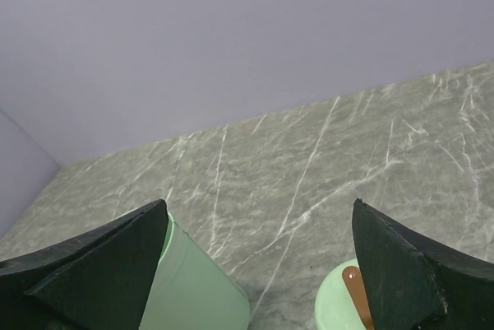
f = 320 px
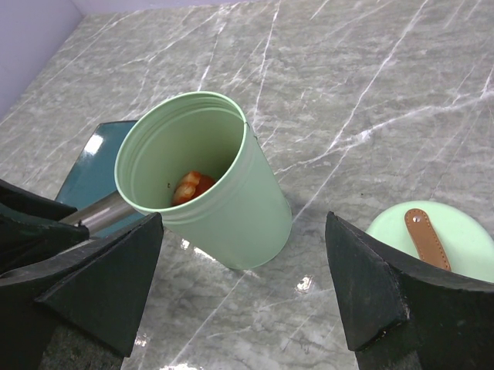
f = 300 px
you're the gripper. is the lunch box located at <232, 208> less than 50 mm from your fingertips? No.
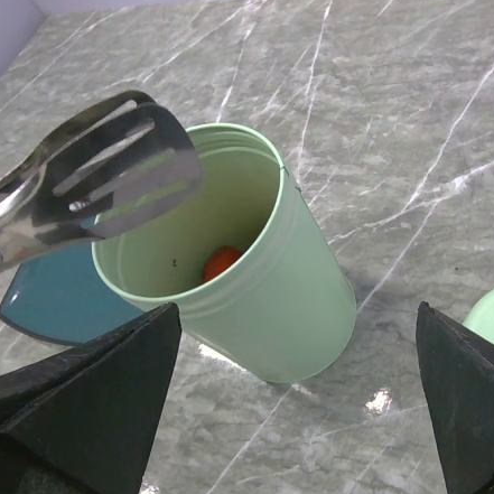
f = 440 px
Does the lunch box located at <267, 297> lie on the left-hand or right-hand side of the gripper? Left.
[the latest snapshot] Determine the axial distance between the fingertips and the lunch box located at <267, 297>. ~45 mm.
